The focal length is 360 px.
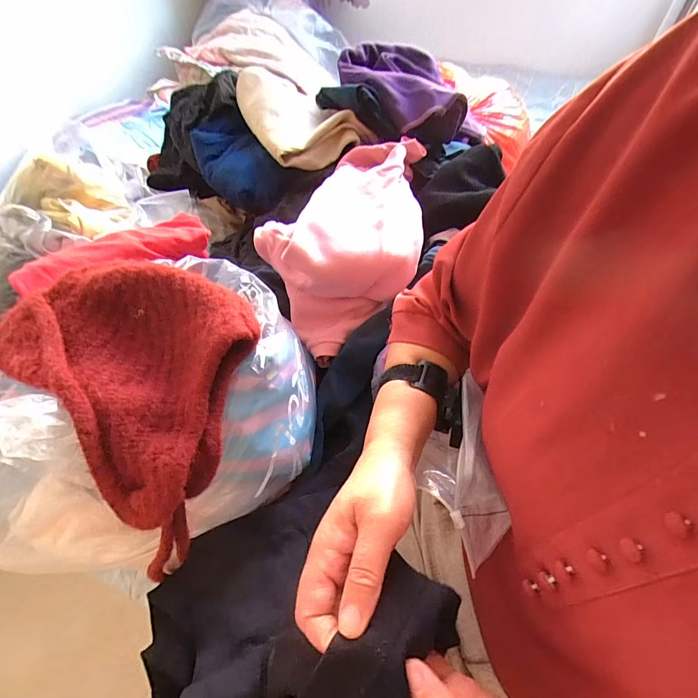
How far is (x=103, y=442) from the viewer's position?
13.50 inches

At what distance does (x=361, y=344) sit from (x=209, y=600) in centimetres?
36.7

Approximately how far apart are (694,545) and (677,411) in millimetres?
62

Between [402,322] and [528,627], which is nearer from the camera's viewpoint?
[528,627]

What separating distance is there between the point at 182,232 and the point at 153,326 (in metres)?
0.204

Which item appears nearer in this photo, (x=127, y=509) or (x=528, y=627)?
(x=528, y=627)

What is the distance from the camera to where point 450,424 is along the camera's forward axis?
351mm

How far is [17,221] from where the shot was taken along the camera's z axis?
541 millimetres

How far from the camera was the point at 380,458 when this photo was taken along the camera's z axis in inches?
10.56

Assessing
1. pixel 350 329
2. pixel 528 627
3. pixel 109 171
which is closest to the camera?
pixel 528 627

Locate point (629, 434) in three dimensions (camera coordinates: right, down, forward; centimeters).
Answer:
(15.0, 4.6, 19.4)

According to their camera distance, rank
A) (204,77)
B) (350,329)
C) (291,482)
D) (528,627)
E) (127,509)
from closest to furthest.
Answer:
(528,627), (127,509), (291,482), (350,329), (204,77)

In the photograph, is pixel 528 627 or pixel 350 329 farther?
pixel 350 329

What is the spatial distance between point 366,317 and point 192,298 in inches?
11.04

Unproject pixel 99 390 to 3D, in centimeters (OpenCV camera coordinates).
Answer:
(-24.1, 4.0, 35.1)

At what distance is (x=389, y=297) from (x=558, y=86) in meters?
1.145

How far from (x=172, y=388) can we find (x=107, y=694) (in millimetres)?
943

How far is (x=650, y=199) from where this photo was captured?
179mm

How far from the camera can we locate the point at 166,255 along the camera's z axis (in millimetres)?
512

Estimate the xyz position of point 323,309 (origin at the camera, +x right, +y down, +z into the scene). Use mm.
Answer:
(-39, -61, 569)

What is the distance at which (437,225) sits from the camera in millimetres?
587

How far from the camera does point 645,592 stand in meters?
0.182

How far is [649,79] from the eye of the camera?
17.6 centimetres
